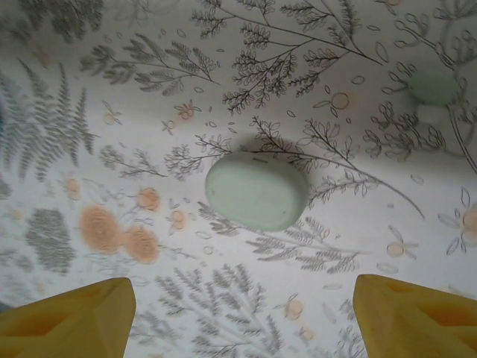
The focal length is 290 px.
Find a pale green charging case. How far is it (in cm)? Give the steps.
Pixel: (257, 190)
Edge pixels: (206, 178), (305, 204)
Size in pixels = √((305 − 206)² + (204 − 178)²) = 102 px
Actual size ≈ 5.8 cm
Distance = focal length × actual size ÷ size in pixels = 290 × 5.8 ÷ 102 = 16.5 cm
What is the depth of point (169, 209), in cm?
20.9
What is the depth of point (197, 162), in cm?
19.5
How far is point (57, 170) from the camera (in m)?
0.24
